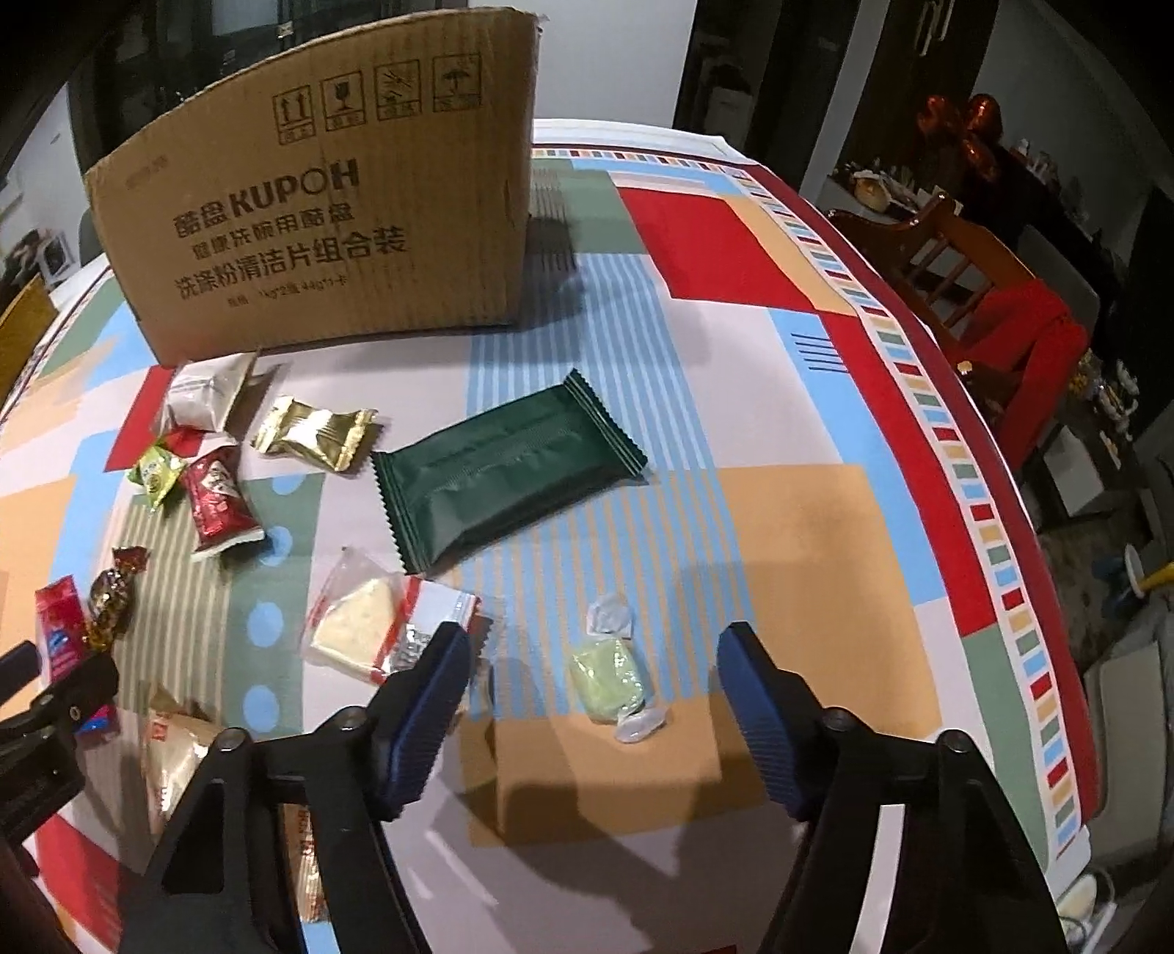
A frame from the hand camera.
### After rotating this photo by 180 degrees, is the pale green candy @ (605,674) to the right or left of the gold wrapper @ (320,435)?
left

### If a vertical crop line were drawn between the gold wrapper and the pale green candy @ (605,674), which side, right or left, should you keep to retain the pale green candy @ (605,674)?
right

